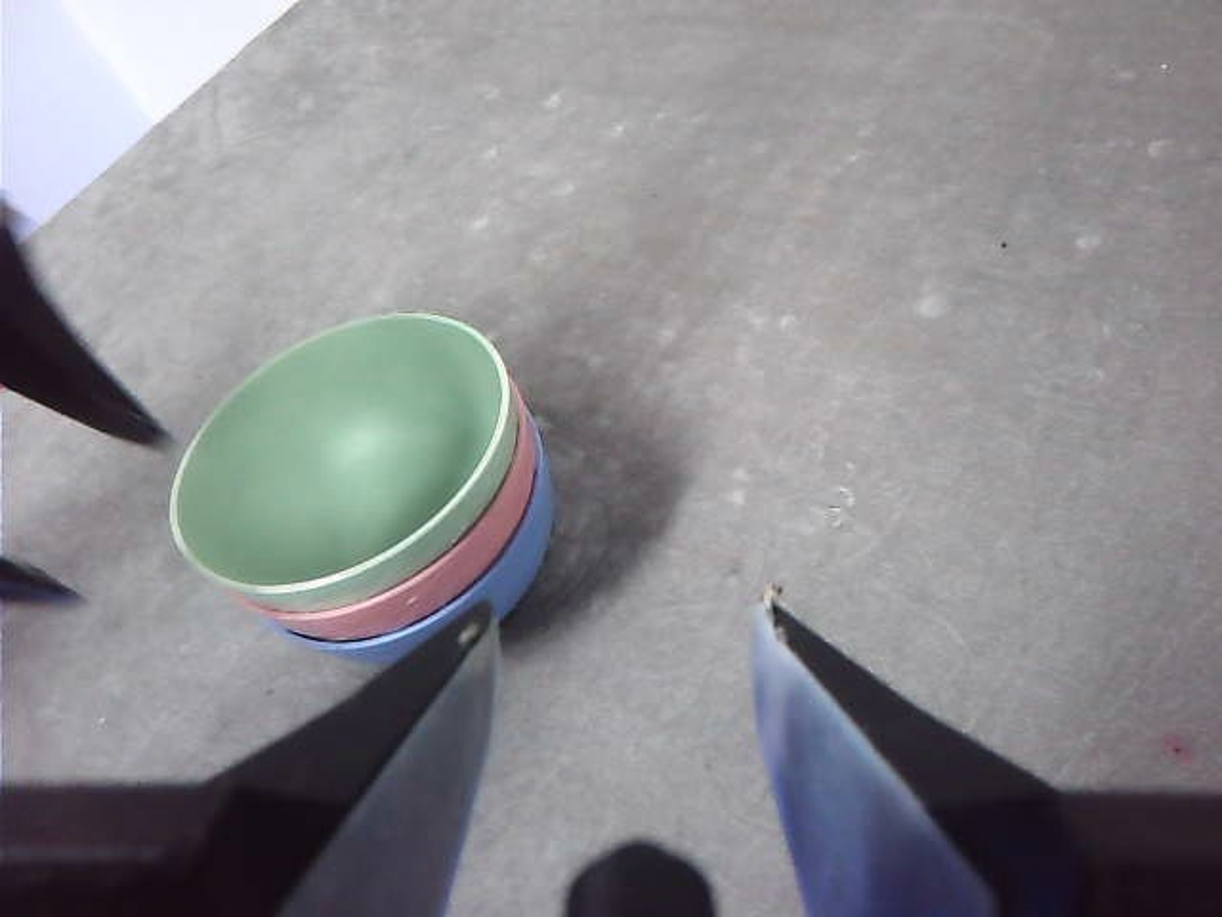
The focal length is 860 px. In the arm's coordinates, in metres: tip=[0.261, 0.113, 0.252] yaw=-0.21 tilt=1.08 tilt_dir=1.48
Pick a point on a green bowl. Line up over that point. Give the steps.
Green bowl: at (342, 453)
Where the gripper would land: below the image
Gap right in the image ≈ -0.186 m
Gap up in the image ≈ 0.217 m
Image right, in the arm's axes = (cos(yaw), sin(yaw)) = (cos(-0.21), sin(-0.21)) = (0.978, -0.208)
Image up, in the arm's axes = (-sin(yaw), cos(yaw)) = (0.208, 0.978)
Move = gap right × image right + gap up × image up = -0.186 × (0.978, -0.208) + 0.217 × (0.208, 0.978) = (-0.137, 0.251) m
Goal = tip + move = (0.261, 0.113) + (-0.137, 0.251) = (0.124, 0.364) m
Length of the move = √((-0.137)² + 0.251²) = 0.286 m
Lined up before the move (within 0.02 m)? 0.286 ≥ 0.02, so no
